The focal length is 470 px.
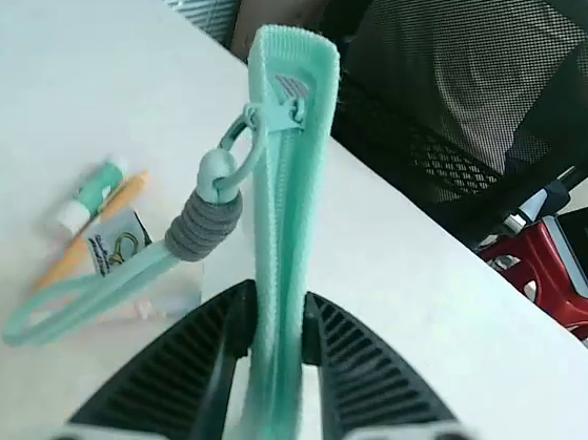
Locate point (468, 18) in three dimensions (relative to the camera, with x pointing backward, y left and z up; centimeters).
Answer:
(-68.5, -25.0, 28.9)

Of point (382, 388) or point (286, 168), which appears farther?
point (286, 168)

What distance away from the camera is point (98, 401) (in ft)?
0.28

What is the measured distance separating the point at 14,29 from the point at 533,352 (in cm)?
57.7

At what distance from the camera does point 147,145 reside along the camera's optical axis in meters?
0.40

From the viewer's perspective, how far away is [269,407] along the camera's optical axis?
4.92 inches

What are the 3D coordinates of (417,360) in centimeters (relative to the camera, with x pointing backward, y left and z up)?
(-40.3, -10.4, -12.0)

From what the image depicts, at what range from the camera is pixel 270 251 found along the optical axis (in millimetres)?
128

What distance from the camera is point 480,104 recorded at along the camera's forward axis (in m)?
0.75

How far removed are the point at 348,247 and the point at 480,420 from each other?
0.18 metres

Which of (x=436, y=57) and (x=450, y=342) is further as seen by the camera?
(x=436, y=57)

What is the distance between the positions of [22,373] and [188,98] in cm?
29.1

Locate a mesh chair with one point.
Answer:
(471, 88)

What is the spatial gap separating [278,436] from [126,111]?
0.35 meters

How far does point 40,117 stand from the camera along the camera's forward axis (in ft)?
1.21

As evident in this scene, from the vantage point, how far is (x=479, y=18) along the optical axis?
0.68 meters

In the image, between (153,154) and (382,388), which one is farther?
(153,154)

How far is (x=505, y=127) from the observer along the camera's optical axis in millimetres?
753
